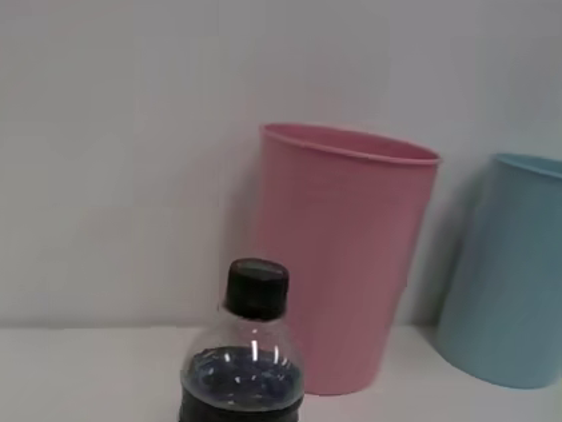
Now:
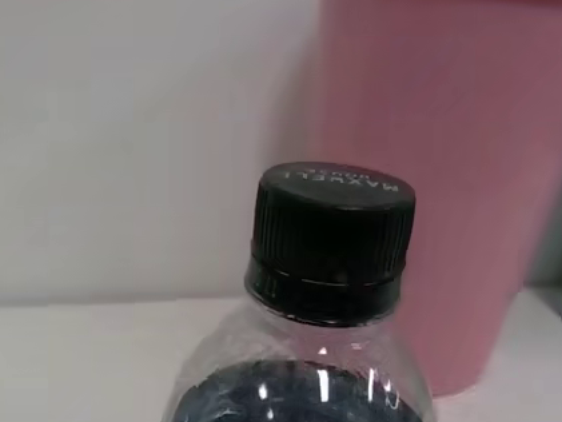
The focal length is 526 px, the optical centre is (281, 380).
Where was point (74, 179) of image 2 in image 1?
[86, 238]
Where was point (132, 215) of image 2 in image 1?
[126, 265]
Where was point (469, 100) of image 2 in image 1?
[345, 210]
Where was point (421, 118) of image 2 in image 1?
[318, 218]
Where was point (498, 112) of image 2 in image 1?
[362, 217]
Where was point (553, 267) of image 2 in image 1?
[430, 311]
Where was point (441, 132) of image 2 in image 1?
[330, 227]
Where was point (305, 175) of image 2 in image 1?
[247, 264]
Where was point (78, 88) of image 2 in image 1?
[96, 179]
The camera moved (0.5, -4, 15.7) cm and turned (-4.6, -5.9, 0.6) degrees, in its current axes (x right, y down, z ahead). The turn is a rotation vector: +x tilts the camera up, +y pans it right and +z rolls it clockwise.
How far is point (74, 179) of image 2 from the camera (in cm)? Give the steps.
In image 1: (86, 238)
Lens distortion: small
Corrected for the turn = (86, 238) rotated by (4.6, 5.9, -0.6) degrees = (140, 199)
Parallax in x = 140 − 74 = 66 px
Pixels from centre = 140 − 281 = -141 px
Depth = (focal length × move right − pixels from centre × move ahead) ÷ parallax = (526 × 0.5 − (-141) × 15.7) ÷ 66 = (263 − (-2213.7)) ÷ 66 = 2476.7 ÷ 66 = 37.5 cm
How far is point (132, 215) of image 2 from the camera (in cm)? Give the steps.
In image 1: (126, 265)
Lens distortion: small
Corrected for the turn = (126, 265) rotated by (4.6, 5.9, -0.6) degrees = (179, 225)
Parallax in x = 179 − 132 = 47 px
Pixels from centre = 179 − 281 = -102 px
Depth = (focal length × move right − pixels from centre × move ahead) ÷ parallax = (526 × 0.5 − (-102) × 15.7) ÷ 47 = (263 − (-1601.4)) ÷ 47 = 1864.4 ÷ 47 = 39.7 cm
